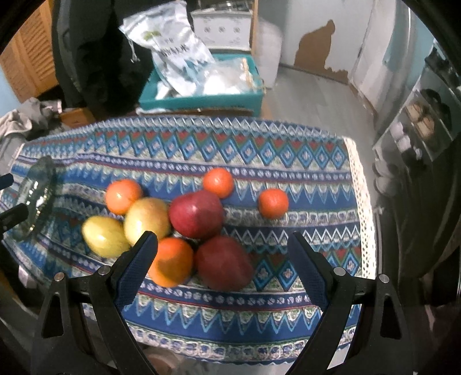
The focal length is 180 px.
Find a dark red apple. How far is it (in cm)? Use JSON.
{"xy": [196, 214], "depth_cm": 20.7}
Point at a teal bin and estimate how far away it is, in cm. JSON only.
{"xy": [252, 100], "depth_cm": 43.4}
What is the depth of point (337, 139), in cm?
29.4
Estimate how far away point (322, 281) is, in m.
0.06
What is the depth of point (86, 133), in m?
0.35
